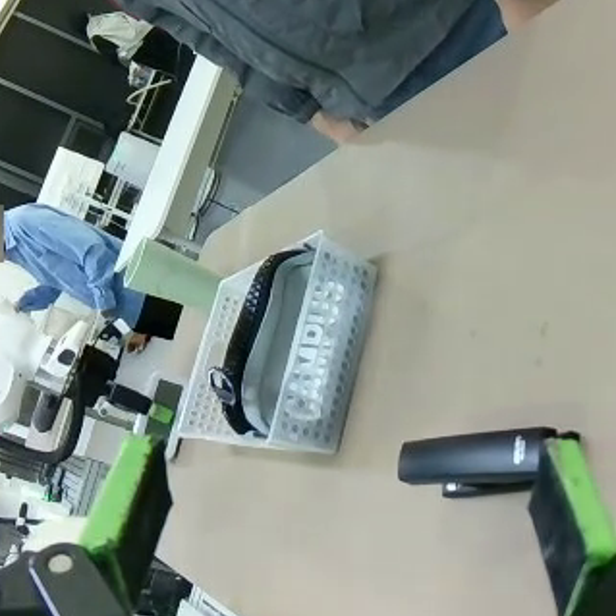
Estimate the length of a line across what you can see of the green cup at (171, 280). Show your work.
True span ≈ 7.4 cm
Opposite edges: (163, 297), (184, 256)
Span in the image = √((184 - 163)² + (297 - 256)²) = 46 px
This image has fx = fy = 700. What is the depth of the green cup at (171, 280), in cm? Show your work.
Depth = focal length × true span / span in the image = 700 × 7.4 / 46 = 112.6 cm
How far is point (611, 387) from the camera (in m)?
0.382
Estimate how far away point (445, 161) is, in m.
0.663
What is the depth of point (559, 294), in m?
0.454
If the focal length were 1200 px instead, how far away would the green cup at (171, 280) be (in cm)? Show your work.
Depth = focal length × true span / span in the image = 1200 × 7.4 / 46 = 193.0 cm
